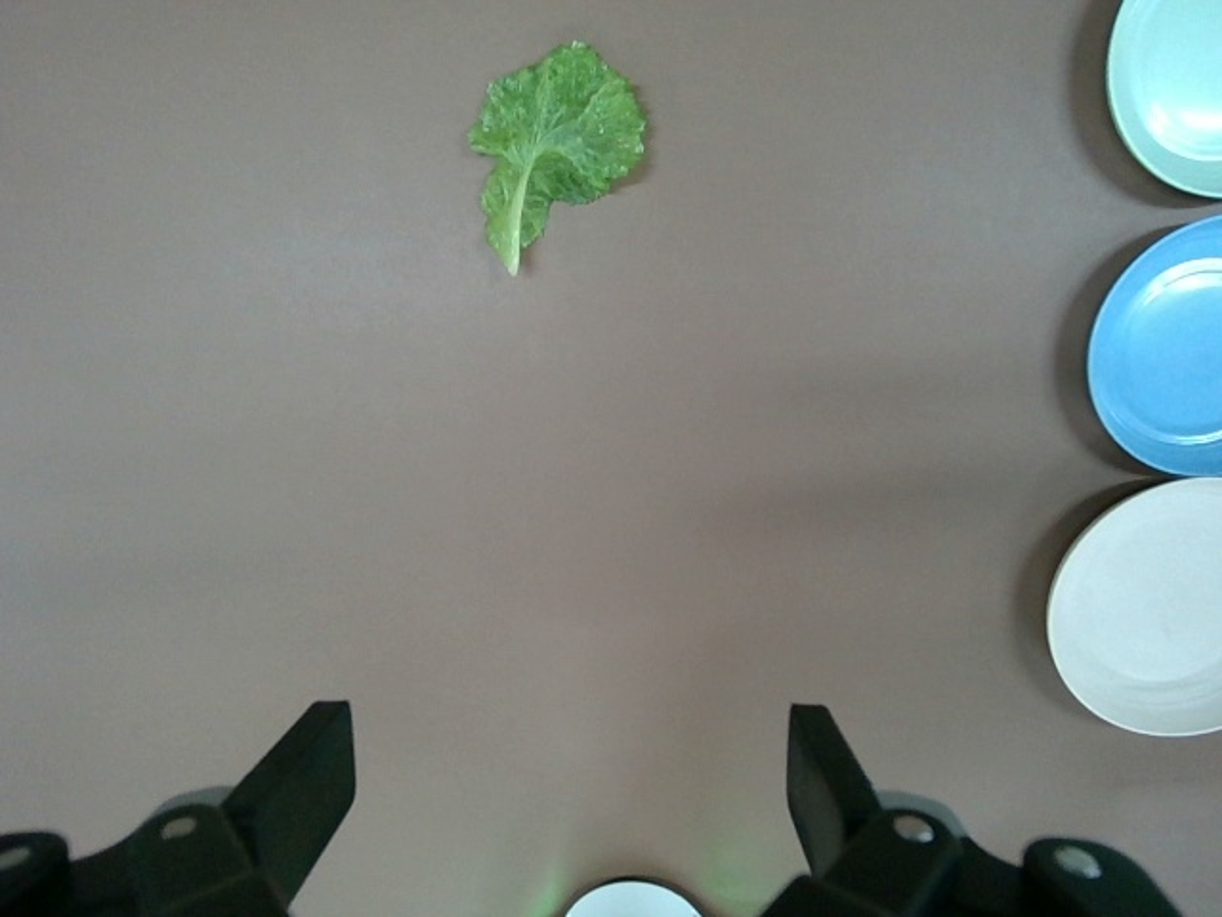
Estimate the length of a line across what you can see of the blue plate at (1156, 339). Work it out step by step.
True size ≈ 17.0 cm
Opposite edges: (1155, 245), (1155, 467)
Size in the image = 467 − 245 = 222 px
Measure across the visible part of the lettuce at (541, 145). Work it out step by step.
True size ≈ 13.7 cm
Opposite edges: (482, 199), (620, 75)
Size in the image = √((620 − 482)² + (199 − 75)²) = 186 px
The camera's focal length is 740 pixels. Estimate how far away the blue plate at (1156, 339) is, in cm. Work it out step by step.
Depth = focal length × true size ÷ size in the image = 740 × 17.0 ÷ 222 = 56.7 cm
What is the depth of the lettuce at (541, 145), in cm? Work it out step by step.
Depth = focal length × true size ÷ size in the image = 740 × 13.7 ÷ 186 = 54.5 cm
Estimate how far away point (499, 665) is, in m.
0.662
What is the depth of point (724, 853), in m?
0.692
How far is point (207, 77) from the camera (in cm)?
56.8
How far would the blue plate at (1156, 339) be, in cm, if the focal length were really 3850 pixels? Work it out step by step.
Depth = focal length × true size ÷ size in the image = 3850 × 17.0 ÷ 222 = 294.8 cm
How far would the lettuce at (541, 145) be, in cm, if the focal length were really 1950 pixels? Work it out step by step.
Depth = focal length × true size ÷ size in the image = 1950 × 13.7 ÷ 186 = 143.6 cm
